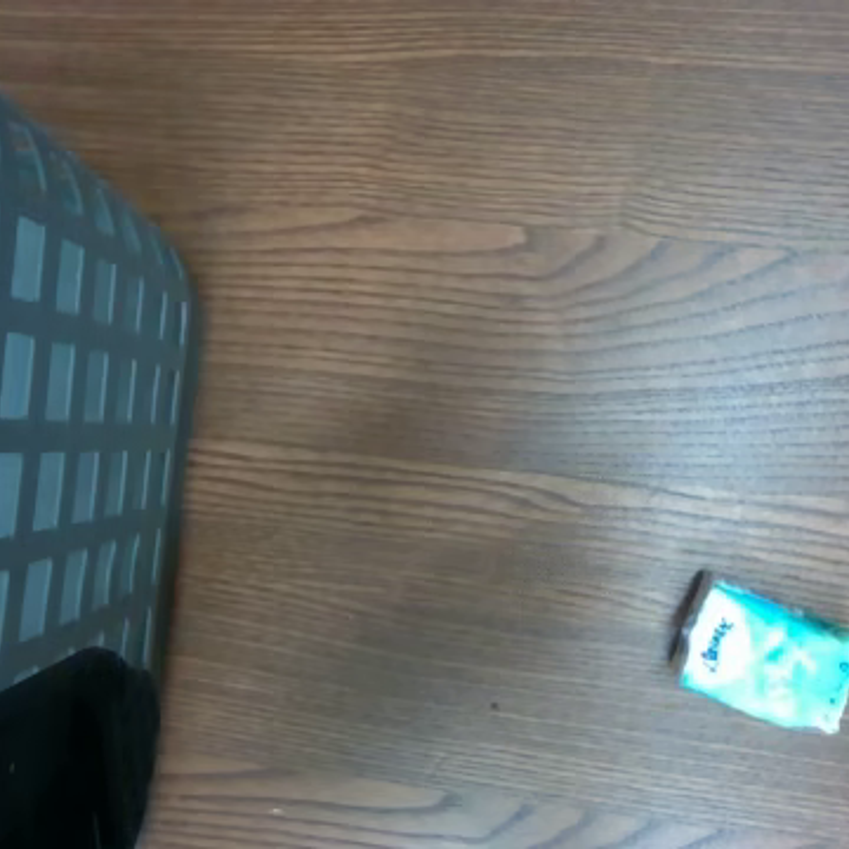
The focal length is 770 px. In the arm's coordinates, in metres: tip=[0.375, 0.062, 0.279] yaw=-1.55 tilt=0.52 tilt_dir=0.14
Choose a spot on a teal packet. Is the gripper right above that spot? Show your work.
Teal packet: at (765, 659)
Spot straight below the gripper: (540, 527)
Error right in the picture ≈ 0.101 m
Error up in the picture ≈ -0.056 m
Picture right, in the arm's axes = (cos(yaw), sin(yaw)) = (cos(-1.55), sin(-1.55)) = (0.021, -1.000)
Picture up, in the arm's axes = (-sin(yaw), cos(yaw)) = (1.000, 0.021)
Move = error right · picture right + error up · picture up = 0.101 · (0.021, -1.000) + (-0.056) · (1.000, 0.021) = (-0.054, -0.102) m
Goal = tip + move = (0.375, 0.062) + (-0.054, -0.102) = (0.321, -0.040) m
Distance to move = √((-0.054)² + (-0.102)²) = 0.115 m
Lined up (within 0.02 m)? 0.115 ≥ 0.02, so no
